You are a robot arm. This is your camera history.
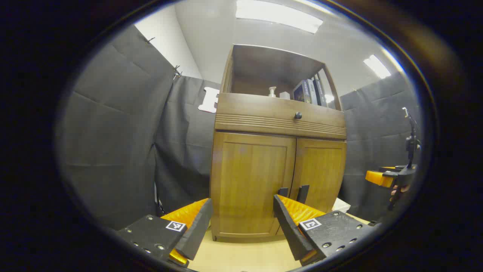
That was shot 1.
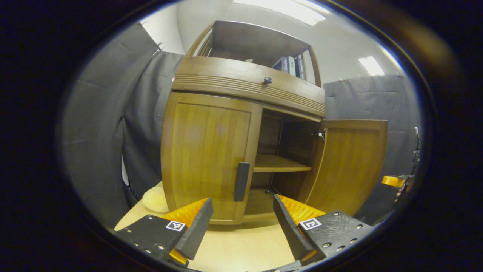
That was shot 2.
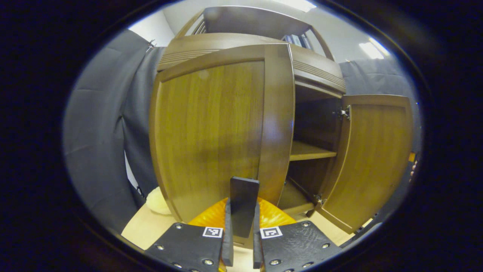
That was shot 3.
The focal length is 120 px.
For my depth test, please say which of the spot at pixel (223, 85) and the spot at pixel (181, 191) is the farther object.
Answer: the spot at pixel (181, 191)
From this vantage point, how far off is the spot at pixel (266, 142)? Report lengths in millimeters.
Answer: 102 mm
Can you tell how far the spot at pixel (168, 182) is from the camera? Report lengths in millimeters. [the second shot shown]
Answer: 259 mm
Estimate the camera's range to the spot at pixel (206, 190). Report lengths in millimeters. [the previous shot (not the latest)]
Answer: 282 mm
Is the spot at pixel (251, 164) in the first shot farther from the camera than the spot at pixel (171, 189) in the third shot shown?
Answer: yes
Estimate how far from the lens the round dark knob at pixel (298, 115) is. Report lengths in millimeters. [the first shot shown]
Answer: 251 mm
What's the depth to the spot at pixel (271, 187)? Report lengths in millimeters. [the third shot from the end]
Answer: 240 mm
